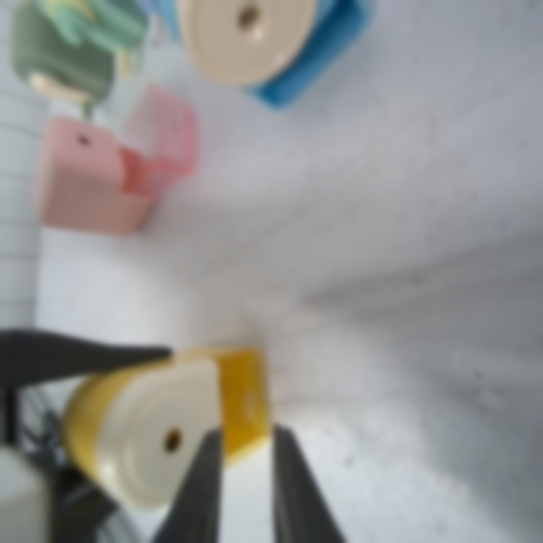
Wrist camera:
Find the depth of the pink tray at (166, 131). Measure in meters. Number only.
0.208
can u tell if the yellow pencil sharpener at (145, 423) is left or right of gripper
left
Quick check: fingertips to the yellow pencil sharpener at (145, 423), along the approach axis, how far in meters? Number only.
0.015
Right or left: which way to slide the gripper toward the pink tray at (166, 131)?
left
